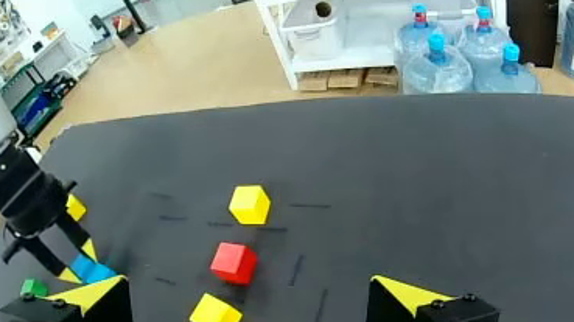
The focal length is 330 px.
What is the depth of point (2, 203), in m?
0.254
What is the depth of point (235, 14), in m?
3.275
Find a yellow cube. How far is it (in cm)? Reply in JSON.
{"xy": [213, 316], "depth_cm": 26.6}
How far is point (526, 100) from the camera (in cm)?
31.4
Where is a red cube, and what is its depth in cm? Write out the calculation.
Position in the image: (235, 262)
Edge pixels: (215, 255), (252, 270)
Apparent size = sqrt((252 - 215)^2 + (270 - 255)^2) = 40 px
Physical size: about 3.9 cm
Depth = focal length * physical size / apparent size = 330 * 3.9 / 40 = 32.2 cm
